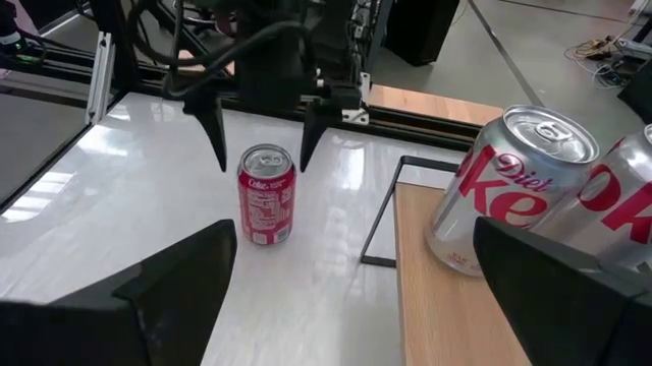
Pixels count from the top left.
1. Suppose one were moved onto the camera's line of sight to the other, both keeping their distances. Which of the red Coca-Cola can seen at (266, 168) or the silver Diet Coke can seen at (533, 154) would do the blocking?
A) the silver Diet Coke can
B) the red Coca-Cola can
A
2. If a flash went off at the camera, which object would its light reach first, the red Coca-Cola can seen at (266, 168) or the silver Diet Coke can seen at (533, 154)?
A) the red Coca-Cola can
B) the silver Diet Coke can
B
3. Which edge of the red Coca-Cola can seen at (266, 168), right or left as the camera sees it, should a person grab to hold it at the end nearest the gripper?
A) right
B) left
A
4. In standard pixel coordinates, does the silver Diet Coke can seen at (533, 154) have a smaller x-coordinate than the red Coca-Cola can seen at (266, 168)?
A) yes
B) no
B
